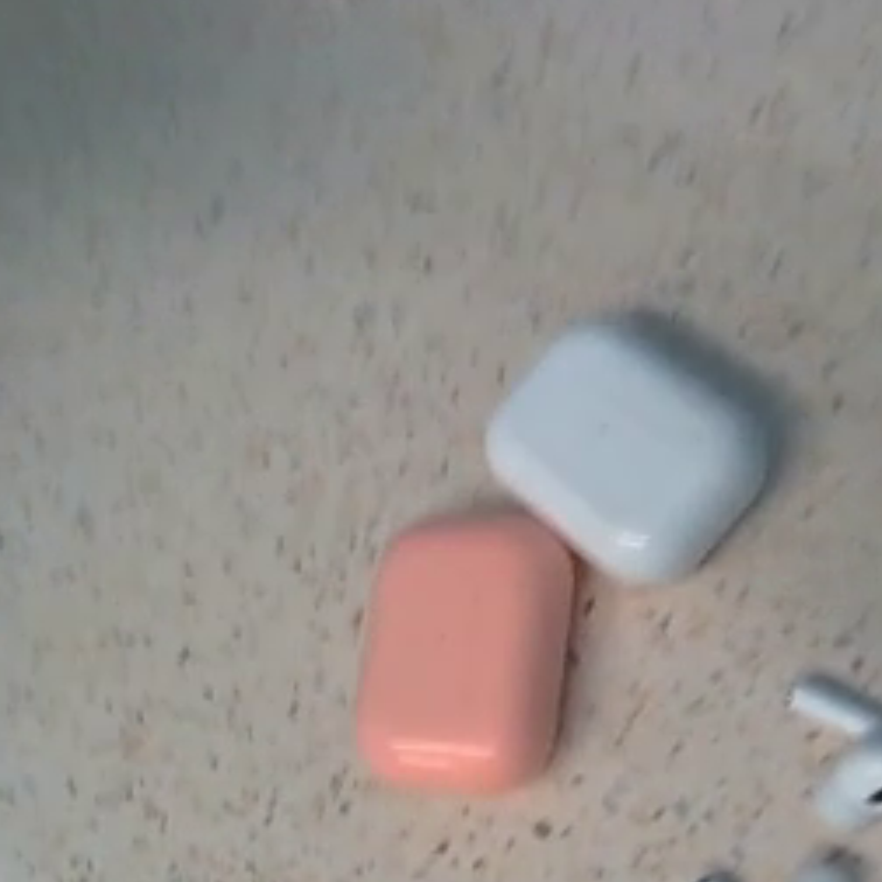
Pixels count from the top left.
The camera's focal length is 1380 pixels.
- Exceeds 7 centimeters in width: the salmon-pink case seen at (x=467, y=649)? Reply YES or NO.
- NO.
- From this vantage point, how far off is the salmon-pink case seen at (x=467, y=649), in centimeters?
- 28.0 centimeters.
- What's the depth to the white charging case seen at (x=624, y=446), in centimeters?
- 28.2 centimeters.
